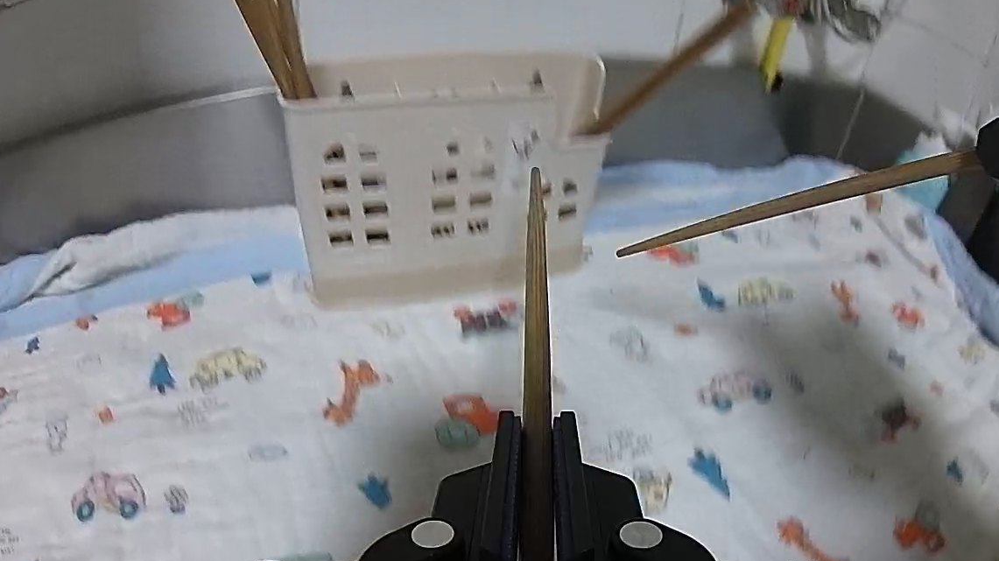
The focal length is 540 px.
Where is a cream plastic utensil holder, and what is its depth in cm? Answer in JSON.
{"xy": [412, 157], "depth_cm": 27.8}
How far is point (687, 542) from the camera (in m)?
0.08
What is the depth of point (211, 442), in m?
0.24
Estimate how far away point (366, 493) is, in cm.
24.3
